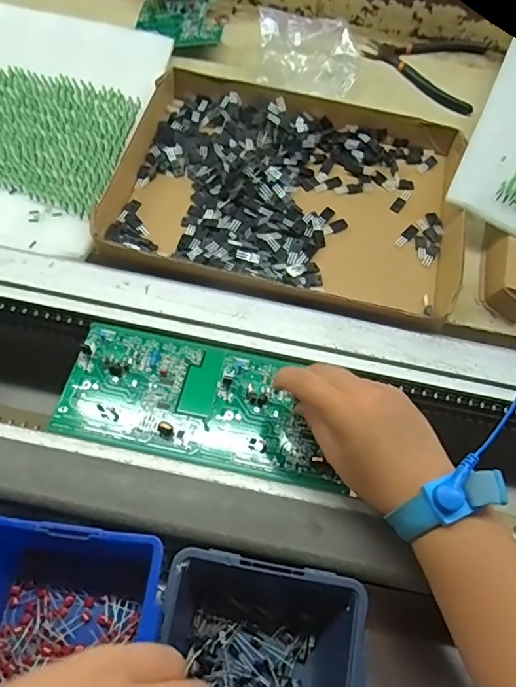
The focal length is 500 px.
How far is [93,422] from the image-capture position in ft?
1.17

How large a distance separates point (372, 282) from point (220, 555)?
0.883ft

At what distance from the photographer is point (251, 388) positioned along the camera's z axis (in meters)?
0.38

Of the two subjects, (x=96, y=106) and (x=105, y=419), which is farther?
(x=96, y=106)

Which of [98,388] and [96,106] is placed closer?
[98,388]

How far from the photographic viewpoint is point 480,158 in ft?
1.52

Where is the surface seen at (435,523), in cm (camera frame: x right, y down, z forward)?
(10.0, 10.2, 28.0)

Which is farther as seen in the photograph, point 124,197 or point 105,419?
point 124,197

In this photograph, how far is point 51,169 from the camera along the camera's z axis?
1.527ft

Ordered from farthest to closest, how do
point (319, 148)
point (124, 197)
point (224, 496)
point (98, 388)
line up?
point (319, 148), point (124, 197), point (98, 388), point (224, 496)

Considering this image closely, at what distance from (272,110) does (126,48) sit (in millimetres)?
184

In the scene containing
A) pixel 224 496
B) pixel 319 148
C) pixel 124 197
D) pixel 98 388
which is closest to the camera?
pixel 224 496

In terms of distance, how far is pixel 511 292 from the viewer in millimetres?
424

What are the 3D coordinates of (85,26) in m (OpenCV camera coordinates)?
(-0.190, -0.349, 0.545)

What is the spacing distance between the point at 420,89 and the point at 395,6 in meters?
0.11

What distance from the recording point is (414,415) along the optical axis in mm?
309

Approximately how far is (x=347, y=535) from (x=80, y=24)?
0.58 meters

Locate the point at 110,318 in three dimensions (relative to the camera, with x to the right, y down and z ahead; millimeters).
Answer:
(-118, -20, 398)

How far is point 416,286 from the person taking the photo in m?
0.45

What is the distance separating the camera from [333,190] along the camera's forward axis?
19.29 inches

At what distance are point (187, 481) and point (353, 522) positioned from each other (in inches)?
4.48

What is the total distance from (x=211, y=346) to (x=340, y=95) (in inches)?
12.66

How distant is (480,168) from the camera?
1.497 feet
